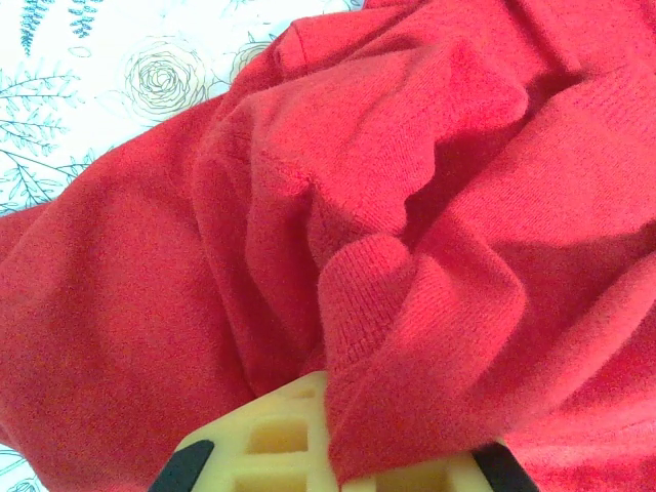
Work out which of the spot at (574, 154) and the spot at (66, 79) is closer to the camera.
The spot at (574, 154).
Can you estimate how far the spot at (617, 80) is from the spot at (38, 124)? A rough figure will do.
23 centimetres.
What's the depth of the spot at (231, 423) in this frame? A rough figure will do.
7 centimetres.
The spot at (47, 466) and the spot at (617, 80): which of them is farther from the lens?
The spot at (617, 80).
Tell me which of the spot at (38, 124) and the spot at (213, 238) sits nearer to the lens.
The spot at (213, 238).
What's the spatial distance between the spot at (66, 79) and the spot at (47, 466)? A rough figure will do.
14 centimetres.
